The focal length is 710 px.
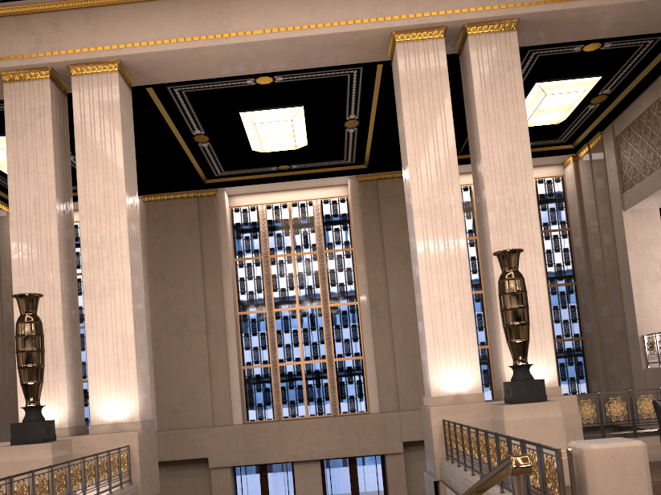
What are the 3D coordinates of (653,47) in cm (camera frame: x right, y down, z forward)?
(535, -328, 1244)

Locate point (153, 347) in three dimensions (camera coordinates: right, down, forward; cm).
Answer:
(-419, 236, 1642)

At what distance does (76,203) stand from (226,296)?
4.34m

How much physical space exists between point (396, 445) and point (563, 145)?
7.96 meters

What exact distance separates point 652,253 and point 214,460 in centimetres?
1036

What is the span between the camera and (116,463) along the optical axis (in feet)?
28.2

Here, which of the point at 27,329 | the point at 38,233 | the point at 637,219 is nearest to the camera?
the point at 27,329

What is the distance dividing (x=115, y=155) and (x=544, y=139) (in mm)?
10071

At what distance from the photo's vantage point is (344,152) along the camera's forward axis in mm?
15971

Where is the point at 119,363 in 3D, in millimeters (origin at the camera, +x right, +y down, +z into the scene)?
(-2972, 1631, 9731)

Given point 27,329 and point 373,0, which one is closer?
point 27,329

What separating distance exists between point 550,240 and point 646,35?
6.71 m

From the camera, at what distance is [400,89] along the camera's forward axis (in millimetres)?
10523

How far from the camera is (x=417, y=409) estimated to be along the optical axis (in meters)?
16.1

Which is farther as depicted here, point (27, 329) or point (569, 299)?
point (569, 299)

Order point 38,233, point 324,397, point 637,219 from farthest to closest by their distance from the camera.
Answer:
point 324,397
point 637,219
point 38,233

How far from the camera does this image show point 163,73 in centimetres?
1115

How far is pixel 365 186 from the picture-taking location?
17.2 m

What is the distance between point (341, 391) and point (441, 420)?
7.75 meters

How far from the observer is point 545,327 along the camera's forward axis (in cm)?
980

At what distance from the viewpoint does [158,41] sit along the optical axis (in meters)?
10.5

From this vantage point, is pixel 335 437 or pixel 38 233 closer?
pixel 38 233

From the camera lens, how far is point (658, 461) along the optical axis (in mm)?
9251
